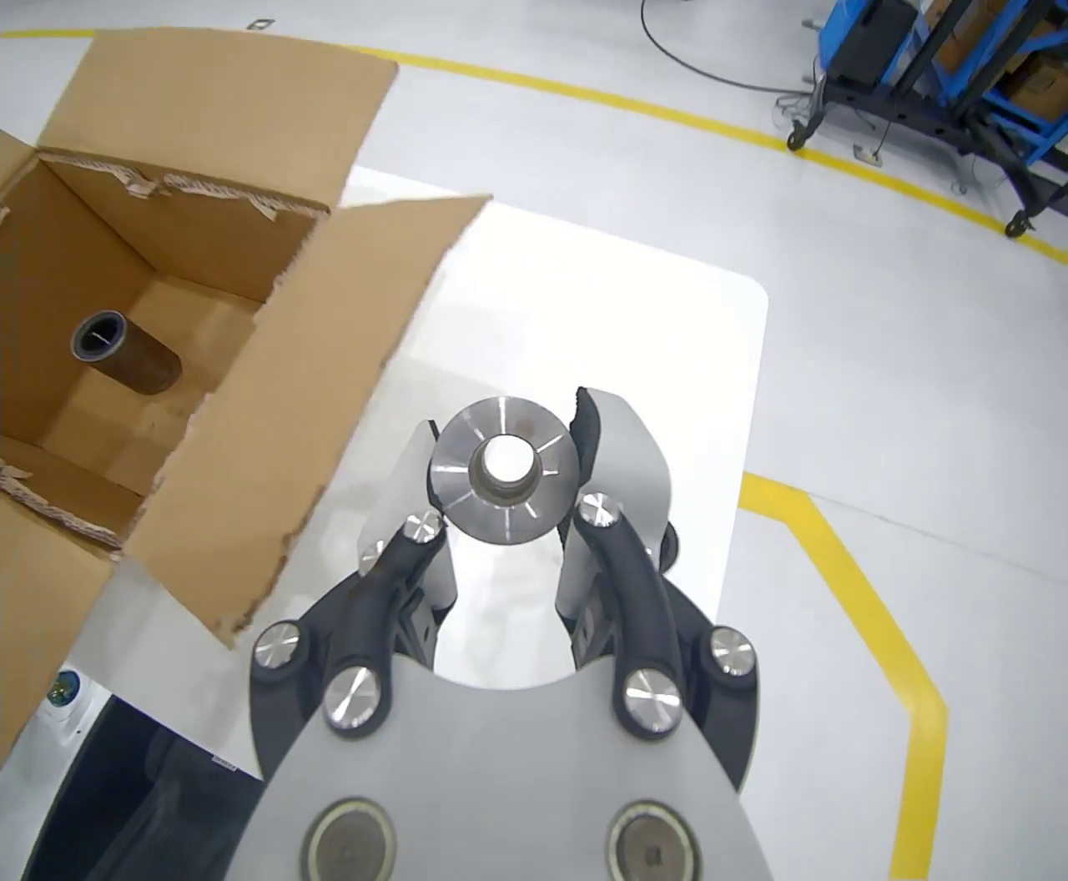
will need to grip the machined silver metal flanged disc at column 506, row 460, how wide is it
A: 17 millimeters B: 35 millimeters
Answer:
B
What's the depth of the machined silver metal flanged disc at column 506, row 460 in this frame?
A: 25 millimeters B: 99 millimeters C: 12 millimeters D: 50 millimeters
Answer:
B
